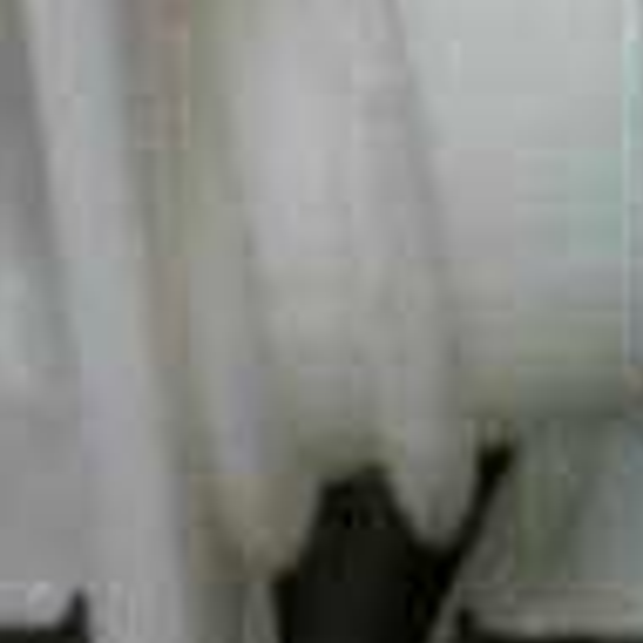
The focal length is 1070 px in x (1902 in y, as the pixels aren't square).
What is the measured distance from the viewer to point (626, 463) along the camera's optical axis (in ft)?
0.323

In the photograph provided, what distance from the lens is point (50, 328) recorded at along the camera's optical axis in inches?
3.88

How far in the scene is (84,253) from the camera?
0.160ft

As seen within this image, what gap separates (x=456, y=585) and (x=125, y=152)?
0.067 meters

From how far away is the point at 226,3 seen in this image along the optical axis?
0.058 meters

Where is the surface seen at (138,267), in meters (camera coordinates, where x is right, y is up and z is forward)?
(-0.009, 0.001, 0.050)

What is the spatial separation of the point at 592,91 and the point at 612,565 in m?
0.049

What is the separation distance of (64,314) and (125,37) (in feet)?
0.173

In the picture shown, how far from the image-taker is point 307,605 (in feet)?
0.362

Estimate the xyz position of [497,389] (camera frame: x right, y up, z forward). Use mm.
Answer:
(9, -2, 60)

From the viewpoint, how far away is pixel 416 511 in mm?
63

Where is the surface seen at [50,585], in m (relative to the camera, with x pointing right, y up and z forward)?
(-0.027, -0.015, 0.106)

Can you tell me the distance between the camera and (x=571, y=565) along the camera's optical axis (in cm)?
10.1

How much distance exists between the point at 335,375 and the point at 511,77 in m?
0.013

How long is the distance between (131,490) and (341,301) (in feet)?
0.042

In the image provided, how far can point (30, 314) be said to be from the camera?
98 mm

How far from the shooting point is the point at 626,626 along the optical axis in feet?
0.334

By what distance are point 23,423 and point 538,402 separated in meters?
0.057
